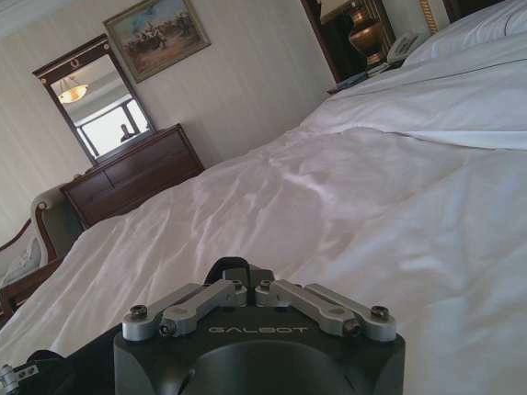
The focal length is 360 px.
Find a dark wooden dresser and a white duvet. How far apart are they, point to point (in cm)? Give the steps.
Dark wooden dresser: at (164, 160), depth ≈ 302.1 cm
White duvet: at (405, 222), depth ≈ 45.3 cm
Offset across the image ≈ 82.4 cm
Depth offset = 302.1 − 45.3 = 256.8 cm
Total distance = √(offset across the image² + depth offset²) = √(82.4² + 256.8²) = 269.7 cm
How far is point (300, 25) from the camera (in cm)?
341.1
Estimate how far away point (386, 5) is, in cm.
228.8
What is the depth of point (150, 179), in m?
3.038
